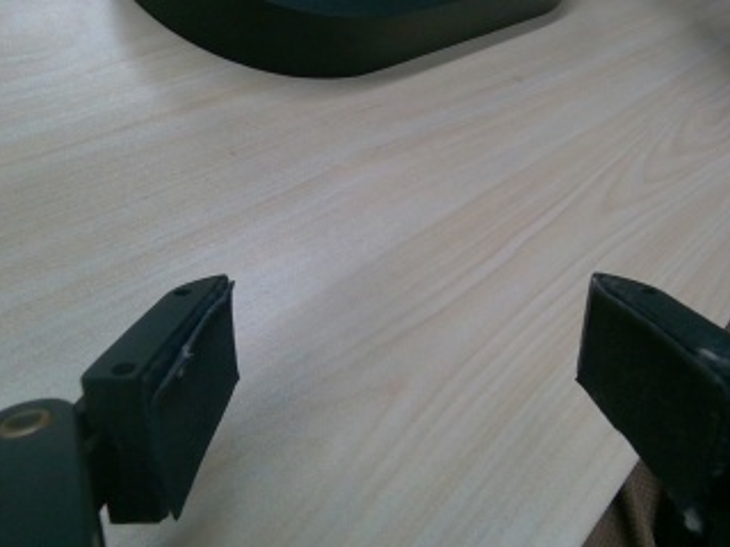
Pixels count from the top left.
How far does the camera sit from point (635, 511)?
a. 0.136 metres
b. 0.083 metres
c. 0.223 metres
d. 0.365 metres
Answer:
c
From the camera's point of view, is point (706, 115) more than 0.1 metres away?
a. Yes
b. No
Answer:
a
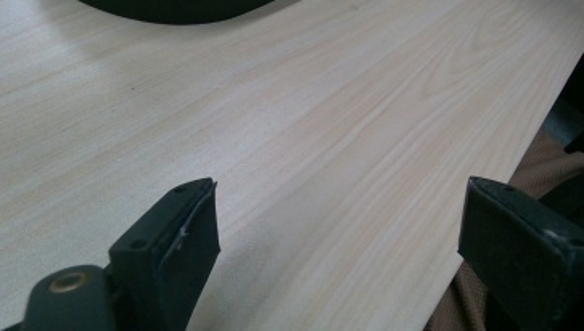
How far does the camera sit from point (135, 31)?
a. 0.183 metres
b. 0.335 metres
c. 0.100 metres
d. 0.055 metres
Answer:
a
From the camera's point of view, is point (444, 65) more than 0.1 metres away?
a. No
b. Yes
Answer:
b
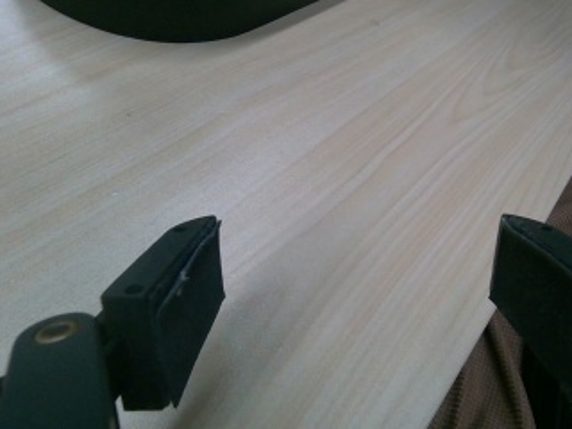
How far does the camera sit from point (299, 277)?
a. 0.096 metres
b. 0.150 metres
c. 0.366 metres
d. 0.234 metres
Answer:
b
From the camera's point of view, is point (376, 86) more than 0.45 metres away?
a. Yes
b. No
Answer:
b
